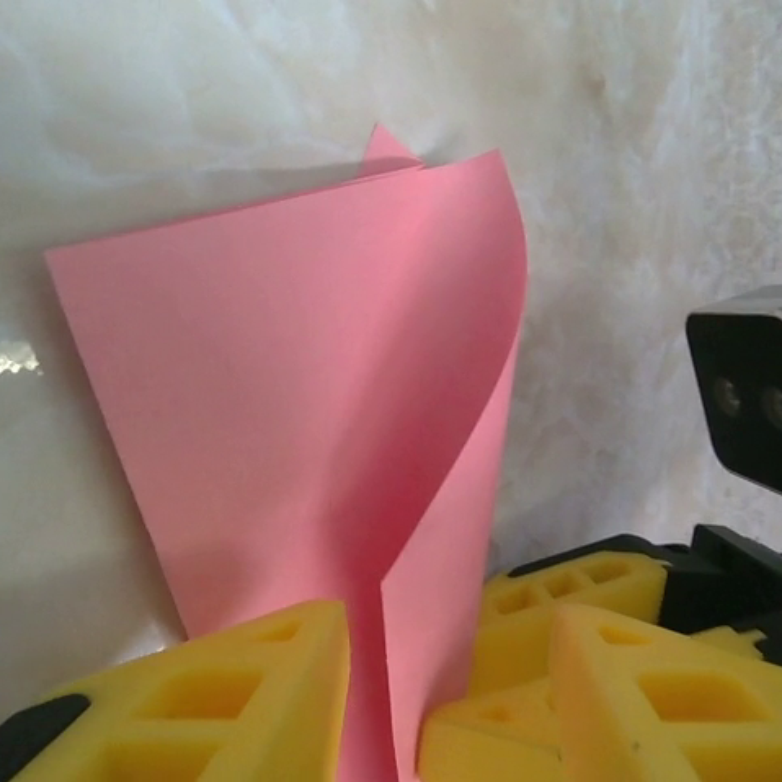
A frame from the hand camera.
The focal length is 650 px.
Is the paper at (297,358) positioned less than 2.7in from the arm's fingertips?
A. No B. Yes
B
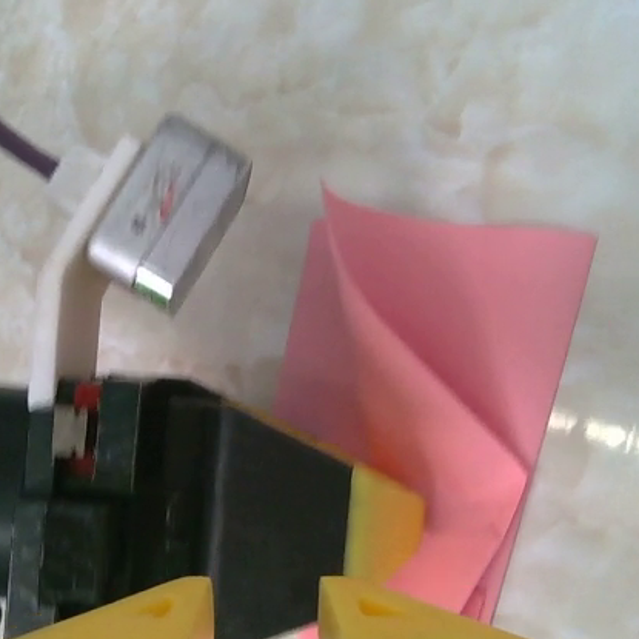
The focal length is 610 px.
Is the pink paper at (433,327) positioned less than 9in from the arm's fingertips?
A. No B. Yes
B
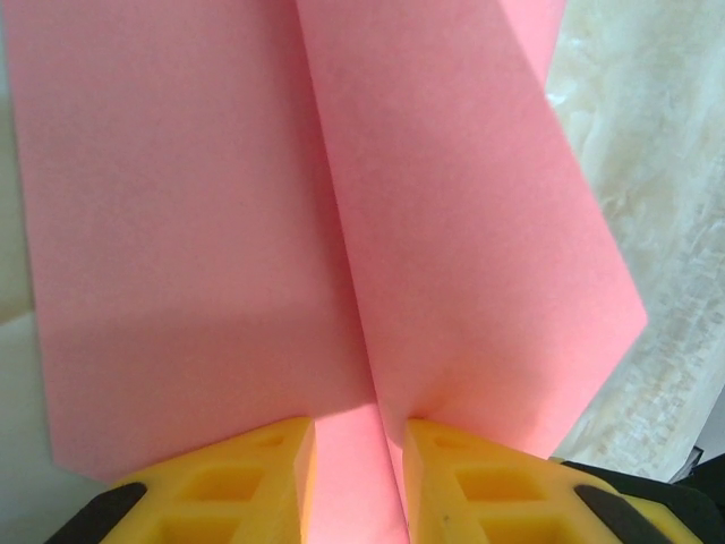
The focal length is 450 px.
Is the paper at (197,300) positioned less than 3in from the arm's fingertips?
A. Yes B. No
A
